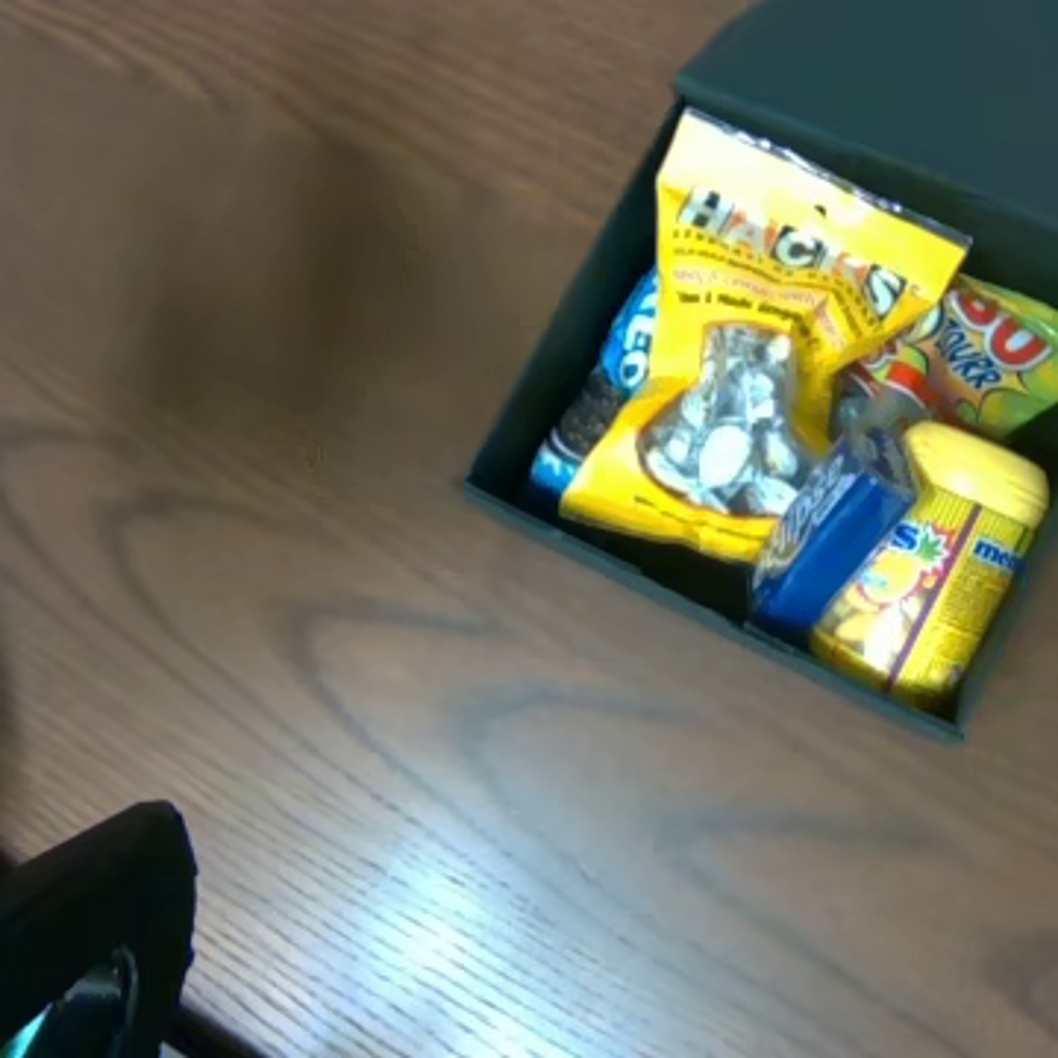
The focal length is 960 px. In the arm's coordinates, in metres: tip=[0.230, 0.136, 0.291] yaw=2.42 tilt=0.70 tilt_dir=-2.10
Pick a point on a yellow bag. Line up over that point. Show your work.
Yellow bag: at (806, 268)
Spot straight below the gripper: (766, 802)
Gap right in the image ~ 0.023 m
Gap up in the image ~ 0.191 m
Image right, in the arm's axes = (cos(yaw), sin(yaw)) = (cos(2.42), sin(2.42)) = (-0.751, 0.661)
Image up, in the arm's axes = (-sin(yaw), cos(yaw)) = (-0.661, -0.751)
Move = gap right * image right + gap up * image up = 0.023 * (-0.751, 0.661) + 0.191 * (-0.661, -0.751) = (-0.144, -0.128) m
New position = tip + move = (0.230, 0.136) + (-0.144, -0.128) = (0.086, 0.008) m
Length of the move = sqrt((-0.144)**2 + (-0.128)**2) = 0.193 m
Lined up before the move (within 0.02 m)? 0.193 >= 0.02, so no
